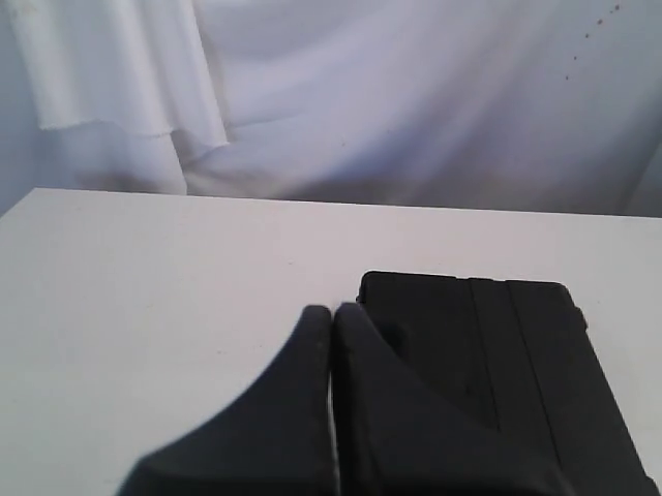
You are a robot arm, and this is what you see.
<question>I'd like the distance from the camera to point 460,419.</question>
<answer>0.070 m or so.</answer>
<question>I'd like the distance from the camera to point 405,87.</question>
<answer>0.807 m or so.</answer>
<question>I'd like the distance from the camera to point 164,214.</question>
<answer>0.742 m or so.</answer>
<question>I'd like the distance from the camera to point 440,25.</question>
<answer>0.751 m or so.</answer>
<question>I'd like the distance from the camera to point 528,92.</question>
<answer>0.806 m or so.</answer>
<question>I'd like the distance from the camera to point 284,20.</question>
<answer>0.763 m or so.</answer>
